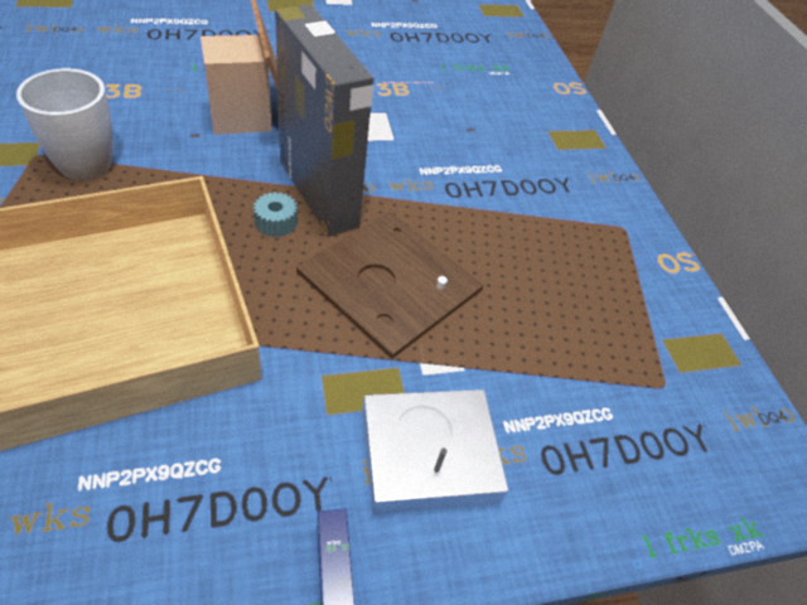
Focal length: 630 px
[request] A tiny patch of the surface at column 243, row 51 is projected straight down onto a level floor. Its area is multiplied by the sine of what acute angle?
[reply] approximately 90 deg
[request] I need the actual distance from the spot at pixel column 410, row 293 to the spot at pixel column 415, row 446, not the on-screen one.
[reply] approximately 159 millimetres
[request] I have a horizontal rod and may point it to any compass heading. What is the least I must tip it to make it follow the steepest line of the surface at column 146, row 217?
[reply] approximately 89 deg
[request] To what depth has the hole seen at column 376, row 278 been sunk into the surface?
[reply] approximately 5 millimetres
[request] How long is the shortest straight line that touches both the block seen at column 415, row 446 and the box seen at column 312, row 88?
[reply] approximately 194 millimetres
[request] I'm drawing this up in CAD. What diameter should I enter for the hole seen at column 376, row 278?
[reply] approximately 36 millimetres
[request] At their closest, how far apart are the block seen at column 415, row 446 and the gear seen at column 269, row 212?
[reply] approximately 204 millimetres
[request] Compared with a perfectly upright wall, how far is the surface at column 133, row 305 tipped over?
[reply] approximately 90 deg
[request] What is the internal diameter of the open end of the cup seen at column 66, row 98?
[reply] approximately 67 millimetres
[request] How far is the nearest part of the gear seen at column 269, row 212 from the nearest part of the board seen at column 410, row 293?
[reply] approximately 43 millimetres
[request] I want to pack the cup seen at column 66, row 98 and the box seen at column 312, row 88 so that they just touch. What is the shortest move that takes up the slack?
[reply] approximately 159 millimetres
